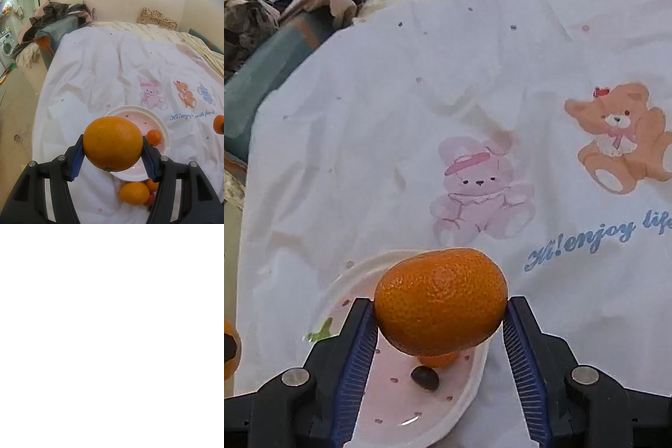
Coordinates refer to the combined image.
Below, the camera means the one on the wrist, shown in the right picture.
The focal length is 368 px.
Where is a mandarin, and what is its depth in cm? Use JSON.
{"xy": [441, 300], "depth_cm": 10.7}
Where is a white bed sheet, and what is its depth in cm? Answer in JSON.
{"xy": [663, 295], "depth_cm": 21.7}
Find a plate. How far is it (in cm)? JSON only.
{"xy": [396, 438], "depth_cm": 25.7}
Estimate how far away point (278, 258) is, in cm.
45.4
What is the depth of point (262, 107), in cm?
57.3
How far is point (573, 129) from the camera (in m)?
0.338
